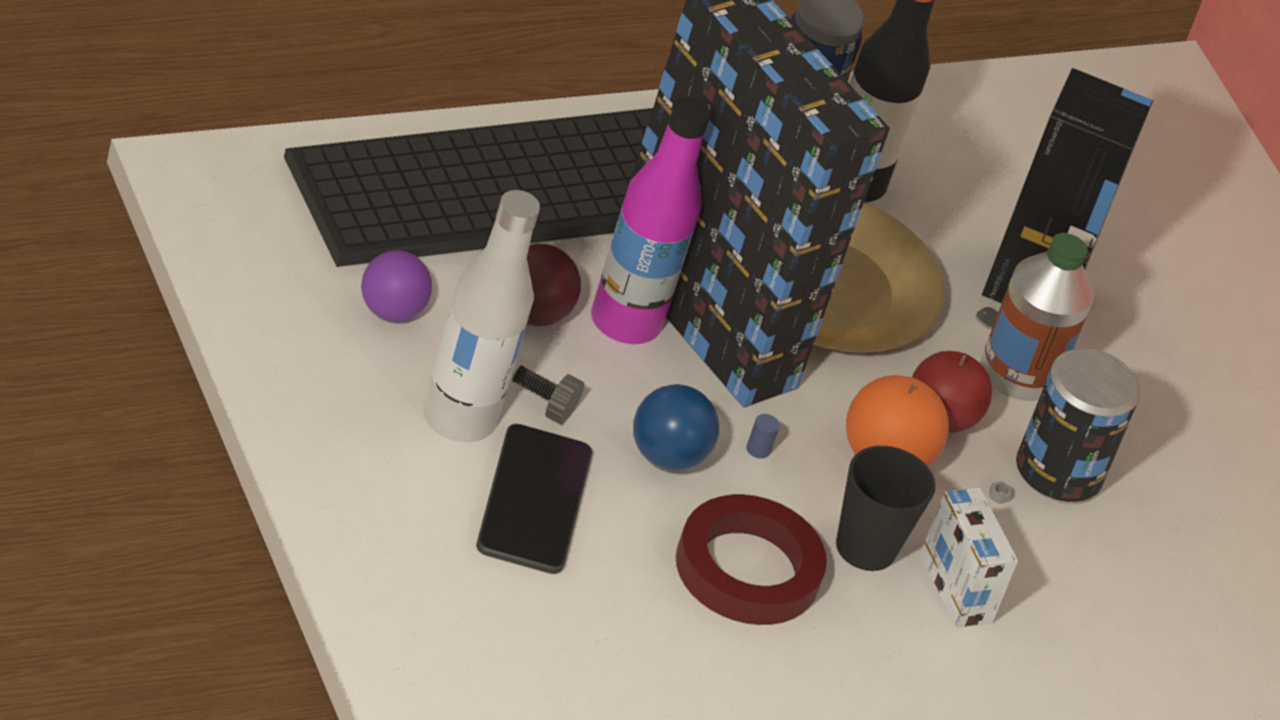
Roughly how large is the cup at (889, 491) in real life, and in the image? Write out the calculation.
True size ≈ 9.7 cm
Edges: (875, 570), (897, 448)
Size in the image = √((897 - 875)² + (570 - 448)²) = 124 px
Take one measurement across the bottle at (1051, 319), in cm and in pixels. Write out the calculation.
True size ≈ 6.7 cm
Edges: (1003, 300), (1080, 331)
Size in the image = √((1080 - 1003)² + (331 - 300)²) = 83 px
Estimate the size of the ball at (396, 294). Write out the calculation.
True size ≈ 5.6 cm
Edges: (396, 251), (396, 321)
Size in the image = 321 - 251 = 70 px
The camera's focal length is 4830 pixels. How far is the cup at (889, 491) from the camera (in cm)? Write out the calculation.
Depth = focal length × true size / size in the image = 4830 × 9.7 / 124 = 377.8 cm
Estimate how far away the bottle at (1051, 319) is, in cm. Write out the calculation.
Depth = focal length × true size / size in the image = 4830 × 6.7 / 83 = 389.9 cm
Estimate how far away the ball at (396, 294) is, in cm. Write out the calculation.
Depth = focal length × true size / size in the image = 4830 × 5.6 / 70 = 386.4 cm
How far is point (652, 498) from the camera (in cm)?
379.0
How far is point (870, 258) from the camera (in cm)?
404.1
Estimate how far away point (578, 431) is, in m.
3.82
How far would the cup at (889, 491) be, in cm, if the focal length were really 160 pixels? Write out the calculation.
Depth = focal length × true size / size in the image = 160 × 9.7 / 124 = 12.5 cm
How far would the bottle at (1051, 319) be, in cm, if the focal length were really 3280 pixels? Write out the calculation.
Depth = focal length × true size / size in the image = 3280 × 6.7 / 83 = 264.8 cm
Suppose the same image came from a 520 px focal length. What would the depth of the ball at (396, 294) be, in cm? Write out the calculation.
Depth = focal length × true size / size in the image = 520 × 5.6 / 70 = 41.6 cm
